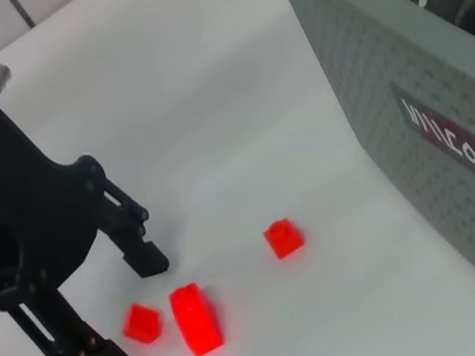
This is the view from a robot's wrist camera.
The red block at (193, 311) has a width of 1.9 cm.
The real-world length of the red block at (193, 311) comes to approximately 3.5 cm.
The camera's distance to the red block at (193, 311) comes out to 41.7 cm.
